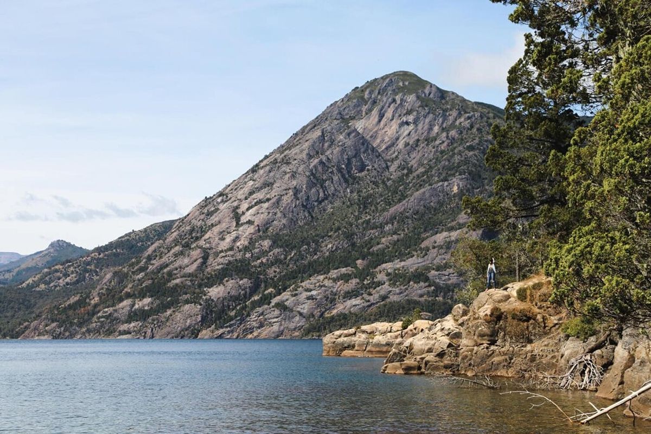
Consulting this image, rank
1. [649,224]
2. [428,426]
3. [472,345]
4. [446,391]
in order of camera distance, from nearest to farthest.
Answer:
[649,224], [428,426], [446,391], [472,345]

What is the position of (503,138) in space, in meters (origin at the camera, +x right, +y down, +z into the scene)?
(15.20, -6.75, 54.00)

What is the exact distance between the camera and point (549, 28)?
43531 millimetres

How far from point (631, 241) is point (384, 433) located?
15.5 m

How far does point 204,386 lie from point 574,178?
145 ft

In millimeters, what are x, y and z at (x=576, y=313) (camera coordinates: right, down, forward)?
(13760, 5310, 34625)

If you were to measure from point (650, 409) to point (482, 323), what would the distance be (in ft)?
81.6

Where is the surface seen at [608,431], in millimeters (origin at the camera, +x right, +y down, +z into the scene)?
(13910, 10529, 30984)

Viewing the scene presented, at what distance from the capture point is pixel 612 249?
95.7 feet

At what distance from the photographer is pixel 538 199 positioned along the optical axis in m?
51.6

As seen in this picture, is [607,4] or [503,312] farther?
[503,312]

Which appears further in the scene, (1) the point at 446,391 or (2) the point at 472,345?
(2) the point at 472,345

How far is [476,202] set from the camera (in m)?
53.1

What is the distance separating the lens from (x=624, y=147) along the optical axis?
27.7m

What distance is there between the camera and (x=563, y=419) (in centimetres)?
3497

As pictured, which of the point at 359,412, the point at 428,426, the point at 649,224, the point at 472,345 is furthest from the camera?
the point at 472,345

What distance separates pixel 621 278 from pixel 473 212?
2521 centimetres

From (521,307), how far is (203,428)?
31.1 metres

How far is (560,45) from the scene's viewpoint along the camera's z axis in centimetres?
4297

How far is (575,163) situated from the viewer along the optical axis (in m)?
35.4

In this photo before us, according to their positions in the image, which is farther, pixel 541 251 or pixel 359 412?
pixel 541 251

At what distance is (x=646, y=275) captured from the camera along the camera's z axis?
94.6 ft

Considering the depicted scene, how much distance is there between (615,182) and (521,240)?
31220 mm
